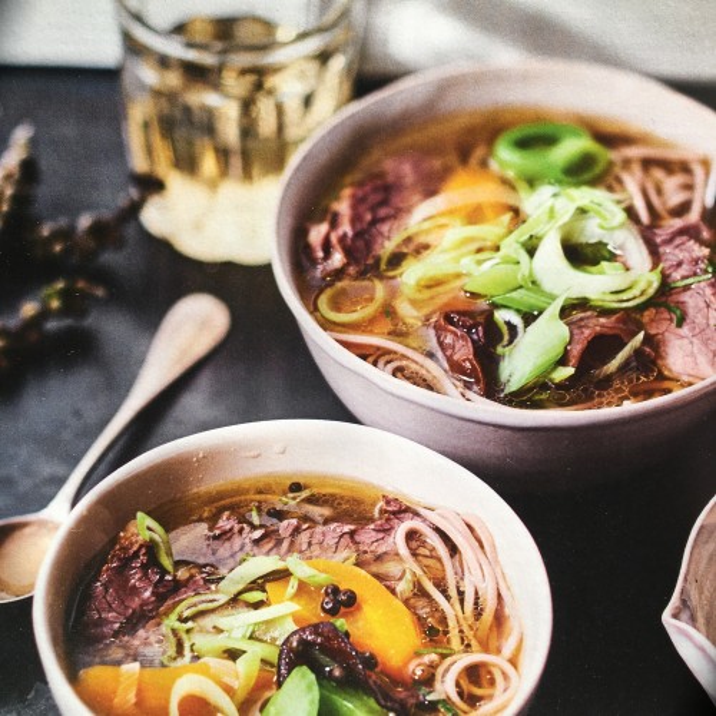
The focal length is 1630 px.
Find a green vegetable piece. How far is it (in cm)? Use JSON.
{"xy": [550, 153], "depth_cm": 54.7}
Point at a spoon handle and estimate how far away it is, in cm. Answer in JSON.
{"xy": [156, 377], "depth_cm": 52.8}
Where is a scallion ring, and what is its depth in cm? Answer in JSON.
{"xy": [351, 301], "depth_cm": 51.5}
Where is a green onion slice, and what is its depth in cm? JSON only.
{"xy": [534, 350], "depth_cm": 47.9}
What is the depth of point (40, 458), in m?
0.510
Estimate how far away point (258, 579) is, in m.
0.447
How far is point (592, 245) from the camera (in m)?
0.513
